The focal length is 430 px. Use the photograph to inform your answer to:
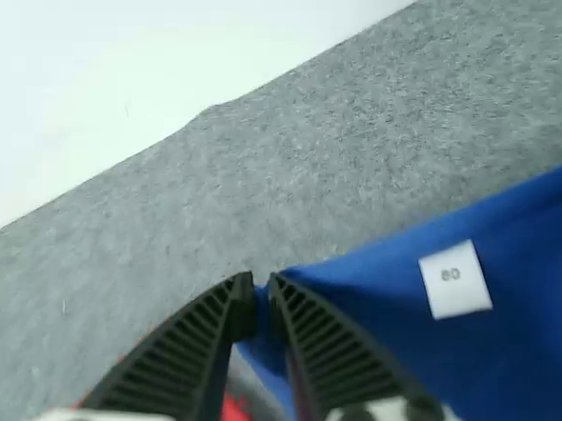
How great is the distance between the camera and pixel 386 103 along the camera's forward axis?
326mm

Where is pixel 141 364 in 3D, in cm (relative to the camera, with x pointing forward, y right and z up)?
(9.1, -2.9, -3.2)

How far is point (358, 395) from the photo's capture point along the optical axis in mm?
82

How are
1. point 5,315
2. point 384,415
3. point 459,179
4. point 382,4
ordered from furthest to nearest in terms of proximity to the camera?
point 5,315
point 382,4
point 459,179
point 384,415

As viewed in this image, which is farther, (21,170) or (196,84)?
(21,170)

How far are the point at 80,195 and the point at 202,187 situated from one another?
158 millimetres

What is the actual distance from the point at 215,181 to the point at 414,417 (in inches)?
12.21

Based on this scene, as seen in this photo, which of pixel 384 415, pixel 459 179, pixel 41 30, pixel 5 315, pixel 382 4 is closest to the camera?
pixel 384 415

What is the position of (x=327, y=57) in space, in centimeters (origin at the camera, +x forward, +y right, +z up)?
(37.9, 4.1, 13.5)

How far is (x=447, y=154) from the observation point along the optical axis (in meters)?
0.28

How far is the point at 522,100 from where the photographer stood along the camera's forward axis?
278mm

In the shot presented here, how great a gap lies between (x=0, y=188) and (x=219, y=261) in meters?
0.28

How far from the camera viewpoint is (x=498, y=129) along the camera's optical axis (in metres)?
0.28

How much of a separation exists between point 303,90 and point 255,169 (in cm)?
8.3

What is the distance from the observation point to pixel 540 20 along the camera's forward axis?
0.30 metres

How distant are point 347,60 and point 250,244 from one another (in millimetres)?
178

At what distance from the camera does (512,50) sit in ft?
0.98

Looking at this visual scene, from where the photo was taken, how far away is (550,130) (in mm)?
261

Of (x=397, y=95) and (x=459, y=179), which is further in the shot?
(x=397, y=95)

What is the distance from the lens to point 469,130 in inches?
11.24

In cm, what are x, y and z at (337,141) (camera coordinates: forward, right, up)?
(32.9, 4.4, 5.3)

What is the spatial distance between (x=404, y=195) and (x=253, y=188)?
0.394 feet

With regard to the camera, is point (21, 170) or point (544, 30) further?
point (21, 170)
